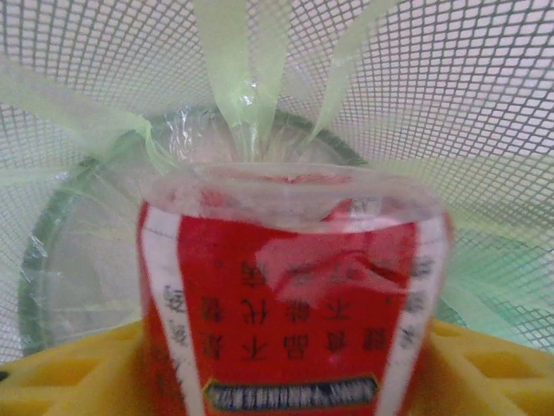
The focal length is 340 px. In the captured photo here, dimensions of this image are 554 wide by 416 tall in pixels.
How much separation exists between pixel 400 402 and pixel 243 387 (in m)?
0.032

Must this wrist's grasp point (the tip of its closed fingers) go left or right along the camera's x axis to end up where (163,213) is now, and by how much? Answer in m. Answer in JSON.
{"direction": "left", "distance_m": 0.023}

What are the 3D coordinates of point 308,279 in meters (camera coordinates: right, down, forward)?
(0.006, 0.013, 0.062)

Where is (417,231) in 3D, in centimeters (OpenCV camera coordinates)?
(2.8, 0.5, 6.7)

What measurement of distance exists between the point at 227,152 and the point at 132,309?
104mm

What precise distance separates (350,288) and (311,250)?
0.010 meters

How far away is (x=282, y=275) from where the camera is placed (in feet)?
0.200

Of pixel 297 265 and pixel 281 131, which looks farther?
pixel 281 131

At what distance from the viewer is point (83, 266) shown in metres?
0.183

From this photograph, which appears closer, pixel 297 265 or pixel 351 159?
pixel 297 265

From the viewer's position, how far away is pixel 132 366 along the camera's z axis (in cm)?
7.4

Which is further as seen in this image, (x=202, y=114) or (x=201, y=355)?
(x=202, y=114)

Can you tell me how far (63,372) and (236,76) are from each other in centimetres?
10.5

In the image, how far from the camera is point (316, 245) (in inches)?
2.43

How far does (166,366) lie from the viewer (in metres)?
0.065

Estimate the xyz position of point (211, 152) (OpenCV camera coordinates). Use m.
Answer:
(-0.037, -0.031, 0.192)

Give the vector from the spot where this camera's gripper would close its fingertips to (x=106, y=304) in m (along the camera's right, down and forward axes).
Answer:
(-0.096, 0.019, 0.093)

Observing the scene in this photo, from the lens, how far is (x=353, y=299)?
0.206ft

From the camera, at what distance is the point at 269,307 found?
0.060 meters

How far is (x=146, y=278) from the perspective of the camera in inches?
2.63

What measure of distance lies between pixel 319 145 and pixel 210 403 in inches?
6.19

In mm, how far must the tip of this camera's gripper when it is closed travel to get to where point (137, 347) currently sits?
38

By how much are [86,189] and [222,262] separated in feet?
0.495

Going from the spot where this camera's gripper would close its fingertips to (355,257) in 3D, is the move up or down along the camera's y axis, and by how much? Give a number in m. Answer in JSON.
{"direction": "up", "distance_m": 0.026}

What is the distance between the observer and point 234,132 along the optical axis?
18.7 cm
